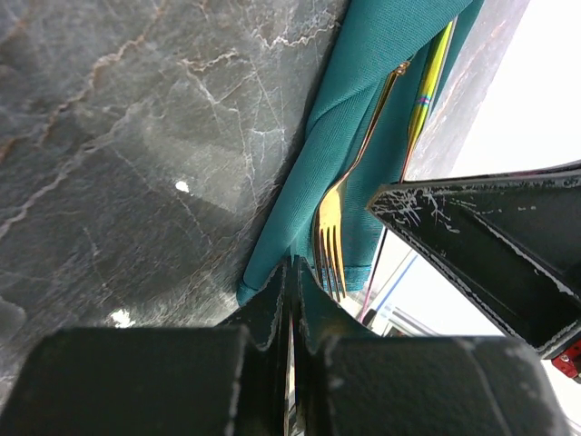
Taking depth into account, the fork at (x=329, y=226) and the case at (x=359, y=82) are 2.7 inches apart.
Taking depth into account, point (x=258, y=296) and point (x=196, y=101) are 2.1 inches apart.
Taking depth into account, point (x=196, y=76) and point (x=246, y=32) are 0.7 inches apart.
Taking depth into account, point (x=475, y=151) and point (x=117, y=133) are 20.6 inches apart.
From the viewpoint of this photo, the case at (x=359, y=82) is 4.4 inches away.
